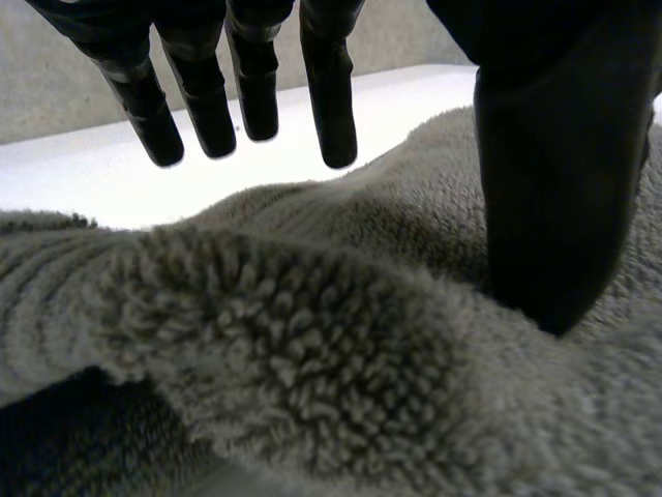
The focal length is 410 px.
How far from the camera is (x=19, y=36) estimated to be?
0.51 meters

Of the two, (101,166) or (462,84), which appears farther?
(462,84)

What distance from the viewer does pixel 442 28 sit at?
0.91m

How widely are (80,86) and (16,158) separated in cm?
15.7

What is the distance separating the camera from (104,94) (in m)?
0.59

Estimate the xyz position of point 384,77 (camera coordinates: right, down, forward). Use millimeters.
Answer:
(104, -349, 809)

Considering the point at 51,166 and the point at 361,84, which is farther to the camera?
the point at 361,84

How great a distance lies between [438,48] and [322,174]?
64.2cm

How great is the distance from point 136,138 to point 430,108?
0.43m

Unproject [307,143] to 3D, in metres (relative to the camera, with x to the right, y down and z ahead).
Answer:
(-0.033, -0.147, 0.549)

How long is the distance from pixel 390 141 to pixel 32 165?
16.70 inches

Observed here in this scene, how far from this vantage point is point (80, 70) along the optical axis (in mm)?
559

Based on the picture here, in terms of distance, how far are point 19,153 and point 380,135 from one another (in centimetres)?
44.7

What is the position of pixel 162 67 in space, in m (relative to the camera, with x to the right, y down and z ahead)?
(-0.260, -0.283, 0.619)

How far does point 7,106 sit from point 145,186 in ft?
0.92

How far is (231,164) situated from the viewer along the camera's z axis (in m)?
0.48

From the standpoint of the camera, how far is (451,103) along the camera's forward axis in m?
0.64

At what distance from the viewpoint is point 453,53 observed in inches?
37.92

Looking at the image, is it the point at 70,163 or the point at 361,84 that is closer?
the point at 70,163

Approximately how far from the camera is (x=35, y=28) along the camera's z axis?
1.695 ft

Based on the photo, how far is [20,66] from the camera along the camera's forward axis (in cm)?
52.1
